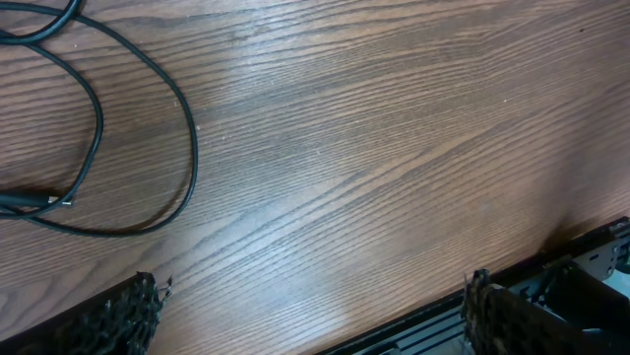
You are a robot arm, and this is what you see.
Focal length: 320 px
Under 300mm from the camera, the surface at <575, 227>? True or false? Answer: false
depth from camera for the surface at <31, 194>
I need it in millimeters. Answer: roughly 214mm
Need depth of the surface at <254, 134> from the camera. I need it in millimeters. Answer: roughly 253mm
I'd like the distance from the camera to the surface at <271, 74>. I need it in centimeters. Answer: roughly 24.0cm
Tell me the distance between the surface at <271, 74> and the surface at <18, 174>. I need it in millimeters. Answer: roughly 186mm
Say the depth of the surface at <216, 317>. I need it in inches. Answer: roughly 12.1in
